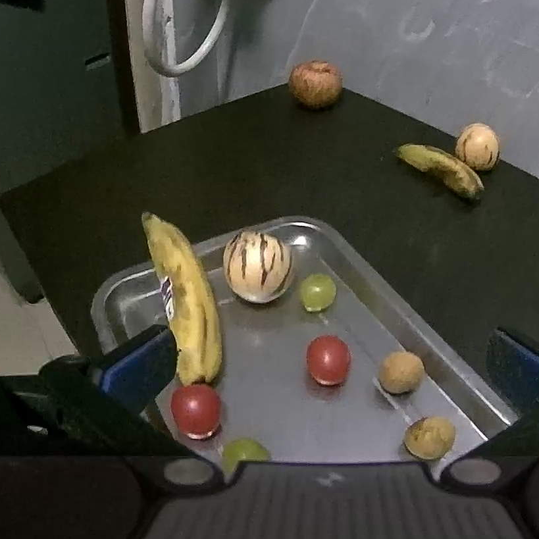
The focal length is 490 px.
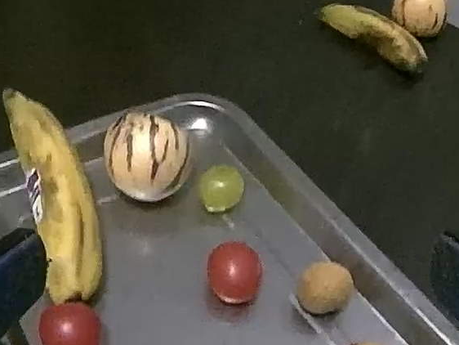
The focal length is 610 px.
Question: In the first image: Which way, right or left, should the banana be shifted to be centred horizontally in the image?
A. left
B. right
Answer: A.

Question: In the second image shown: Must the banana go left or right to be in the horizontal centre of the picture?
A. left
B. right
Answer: A.

